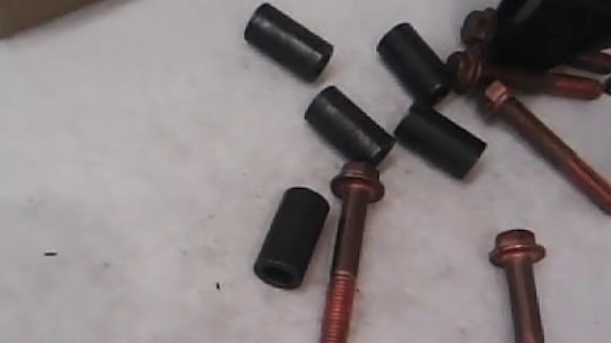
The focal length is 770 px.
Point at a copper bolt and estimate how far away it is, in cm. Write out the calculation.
Pixel: (358, 187)
Edge pixels: (347, 340), (360, 163)
Size in pixels = sqrt((360 - 347)^2 + (340 - 163)^2) = 177 px
Real size: about 6.5 cm
Distance = focal length * real size / size in pixels = 770 * 6.5 / 177 = 28.3 cm
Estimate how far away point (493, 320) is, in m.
0.278
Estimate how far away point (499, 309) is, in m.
0.280
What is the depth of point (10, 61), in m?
0.288
